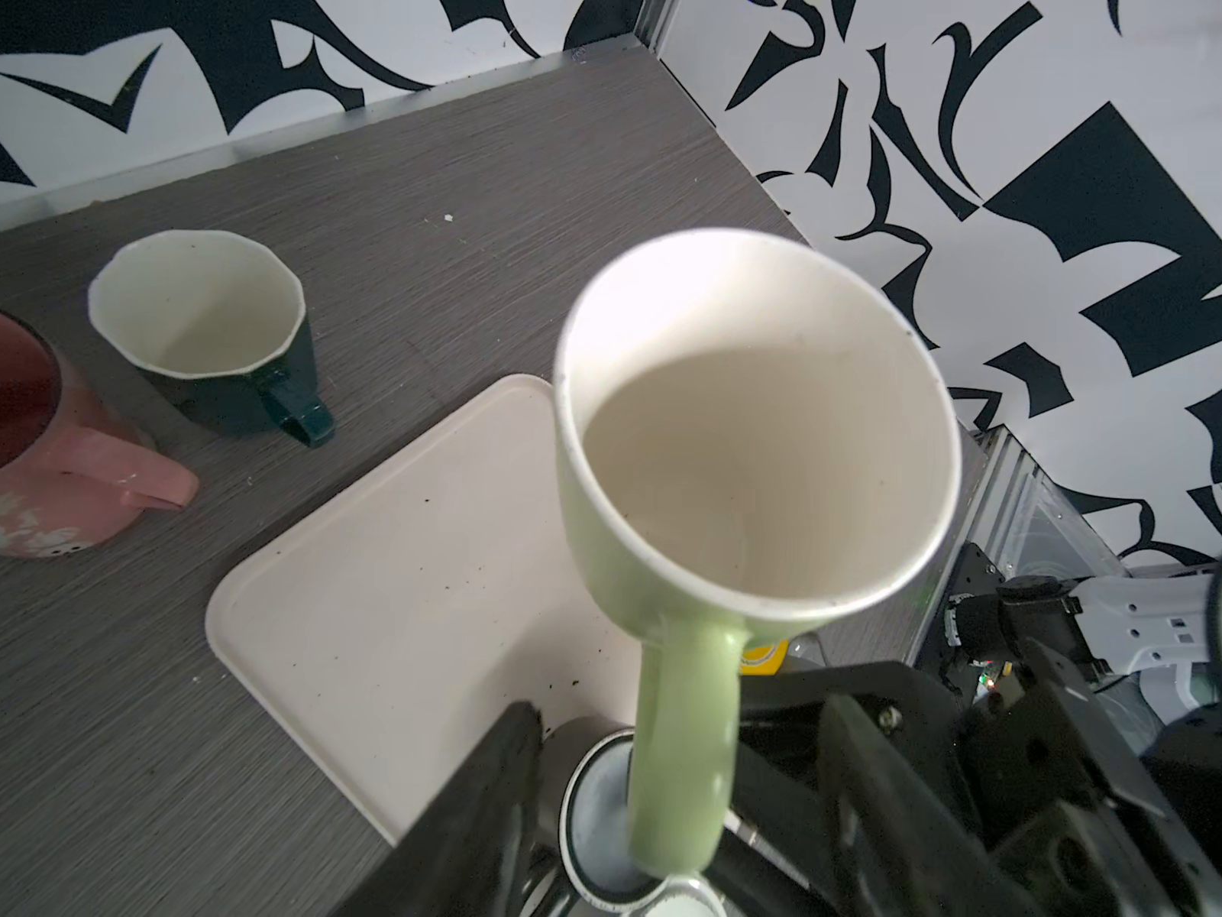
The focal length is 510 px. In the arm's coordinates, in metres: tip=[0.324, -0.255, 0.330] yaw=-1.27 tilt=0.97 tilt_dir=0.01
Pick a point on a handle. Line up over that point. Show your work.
Handle: at (695, 733)
Where the gripper would land: (672, 734)
Offset right in the image ≈ -0.001 m
Offset up in the image ≈ 0.001 m
Image right, in the arm's axes = (cos(yaw), sin(yaw)) = (cos(-1.27), sin(-1.27)) = (0.296, -0.955)
Image up, in the arm's axes = (-sin(yaw), cos(yaw)) = (0.955, 0.296)
Move = offset right × image right + offset up × image up = -0.001 × (0.296, -0.955) + 0.001 × (0.955, 0.296) = (0.001, 0.001) m
Goal = tip + move = (0.324, -0.255) + (0.001, 0.001) = (0.325, -0.254) m
Length of the move = √(0.001² + 0.001²) = 0.001 m
Lined up before moving (within 0.02 m)? 0.001 < 0.02, so yes
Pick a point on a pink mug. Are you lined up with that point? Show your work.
Pink mug: at (89, 475)
Where the gripper would land: (672, 734)
Offset right in the image ≈ -0.194 m
Offset up in the image ≈ 0.091 m
Image right, in the arm's axes = (cos(yaw), sin(yaw)) = (cos(-1.27), sin(-1.27)) = (0.296, -0.955)
Image up, in the arm's axes = (-sin(yaw), cos(yaw)) = (0.955, 0.296)
Move = offset right × image right + offset up × image up = -0.194 × (0.296, -0.955) + 0.091 × (0.955, 0.296) = (0.029, 0.212) m
Goal = tip + move = (0.324, -0.255) + (0.029, 0.212) = (0.353, -0.043) m
Length of the move = √(0.029² + 0.212²) = 0.214 m
Lined up (within 0.02 m)? 0.214 ≥ 0.02, so no
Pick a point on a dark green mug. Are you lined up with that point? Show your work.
Dark green mug: at (196, 303)
Where the gripper would land: (672, 734)
Offset right in the image ≈ -0.199 m
Offset up in the image ≈ 0.198 m
Image right, in the arm's axes = (cos(yaw), sin(yaw)) = (cos(-1.27), sin(-1.27)) = (0.296, -0.955)
Image up, in the arm's axes = (-sin(yaw), cos(yaw)) = (0.955, 0.296)
Move = offset right × image right + offset up × image up = -0.199 × (0.296, -0.955) + 0.198 × (0.955, 0.296) = (0.130, 0.249) m
Goal = tip + move = (0.324, -0.255) + (0.130, 0.249) = (0.454, -0.006) m
Length of the move = √(0.130² + 0.249²) = 0.281 m
Lined up (within 0.02 m)? 0.281 ≥ 0.02, so no
